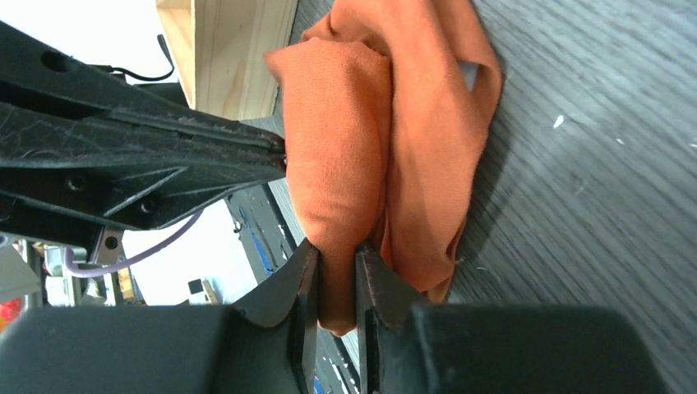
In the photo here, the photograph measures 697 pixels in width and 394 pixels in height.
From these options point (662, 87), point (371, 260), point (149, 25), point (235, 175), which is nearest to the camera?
point (662, 87)

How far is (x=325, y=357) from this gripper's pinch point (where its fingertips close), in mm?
127

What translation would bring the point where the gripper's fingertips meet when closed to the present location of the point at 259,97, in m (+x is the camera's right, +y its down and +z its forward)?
(-0.048, -0.081, 0.065)

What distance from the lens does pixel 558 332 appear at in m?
0.033

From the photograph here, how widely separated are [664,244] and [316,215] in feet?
0.300

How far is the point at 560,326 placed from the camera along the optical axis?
3.3cm

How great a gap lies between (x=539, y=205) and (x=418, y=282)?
5.0 cm

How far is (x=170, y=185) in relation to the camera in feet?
0.488

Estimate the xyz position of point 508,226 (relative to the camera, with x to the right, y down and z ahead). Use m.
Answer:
(0.047, 0.007, 0.101)

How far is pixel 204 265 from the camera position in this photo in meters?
0.618

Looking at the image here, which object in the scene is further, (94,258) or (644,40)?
(94,258)

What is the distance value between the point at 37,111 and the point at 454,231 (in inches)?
5.54

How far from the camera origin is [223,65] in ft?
0.608

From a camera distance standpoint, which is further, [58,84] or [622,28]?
[58,84]

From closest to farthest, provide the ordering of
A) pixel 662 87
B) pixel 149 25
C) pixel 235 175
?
pixel 662 87
pixel 235 175
pixel 149 25

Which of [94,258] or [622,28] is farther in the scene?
[94,258]

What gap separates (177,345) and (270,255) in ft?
0.898

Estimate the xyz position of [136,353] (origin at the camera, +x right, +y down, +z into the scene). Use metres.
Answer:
(-0.019, 0.014, 0.031)

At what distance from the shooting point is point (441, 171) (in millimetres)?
104

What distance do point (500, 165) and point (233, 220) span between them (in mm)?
316

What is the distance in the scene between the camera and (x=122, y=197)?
143mm

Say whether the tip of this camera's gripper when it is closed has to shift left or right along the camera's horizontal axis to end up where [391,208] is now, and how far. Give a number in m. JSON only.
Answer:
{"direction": "right", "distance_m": 0.020}

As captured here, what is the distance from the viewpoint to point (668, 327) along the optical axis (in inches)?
2.88

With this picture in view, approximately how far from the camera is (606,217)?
0.079 m

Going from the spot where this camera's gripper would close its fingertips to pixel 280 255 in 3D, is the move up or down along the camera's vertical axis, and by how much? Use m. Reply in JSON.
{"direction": "down", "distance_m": 0.024}

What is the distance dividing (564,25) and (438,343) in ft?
0.263

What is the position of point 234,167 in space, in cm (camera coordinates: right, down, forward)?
(-4.0, -1.2, 13.0)
